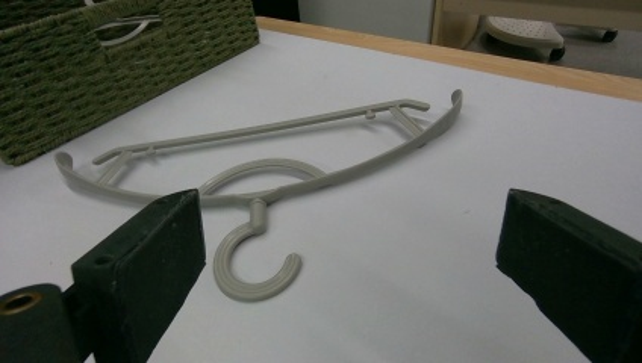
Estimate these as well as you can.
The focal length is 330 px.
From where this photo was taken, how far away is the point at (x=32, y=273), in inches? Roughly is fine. roughly 10 in
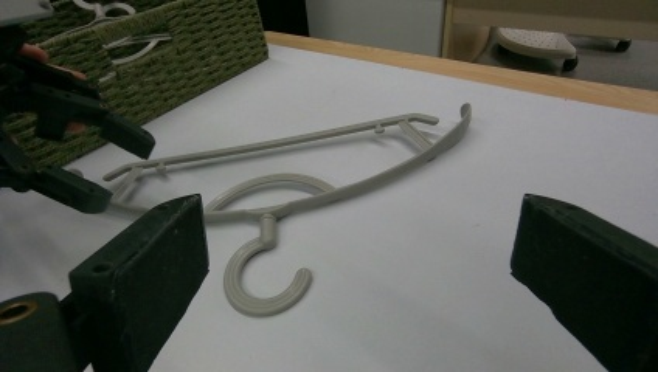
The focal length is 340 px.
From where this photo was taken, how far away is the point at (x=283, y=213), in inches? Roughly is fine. roughly 11 in
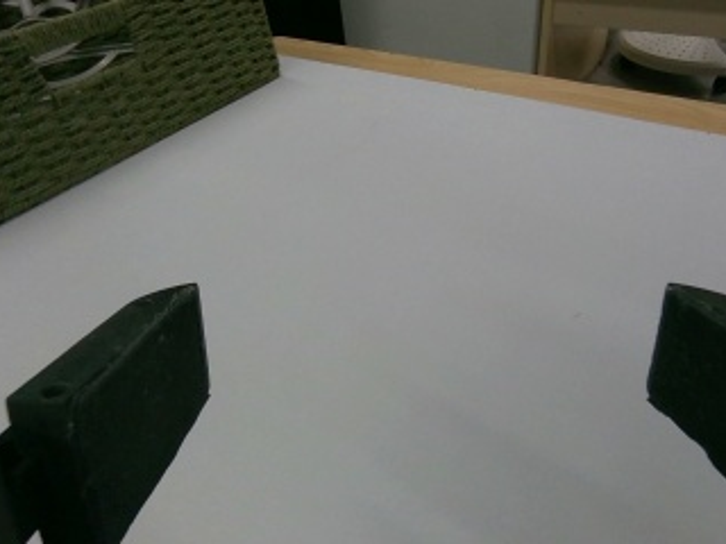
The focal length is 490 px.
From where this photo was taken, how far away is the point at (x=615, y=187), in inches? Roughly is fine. roughly 13 in
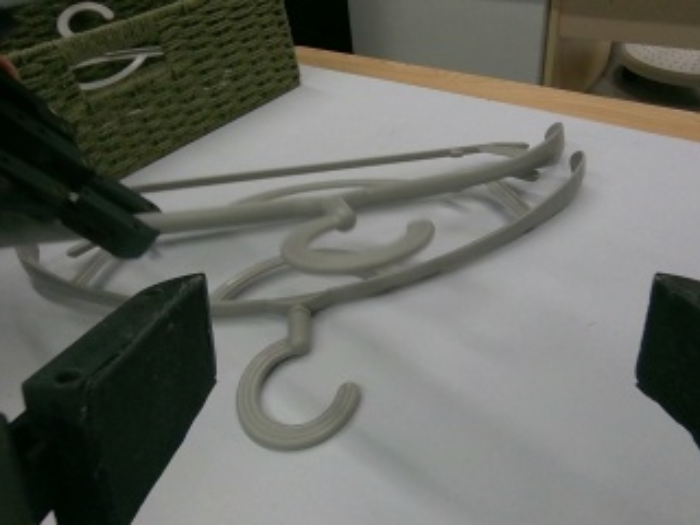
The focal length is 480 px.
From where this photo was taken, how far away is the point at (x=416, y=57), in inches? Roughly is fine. roughly 65 in
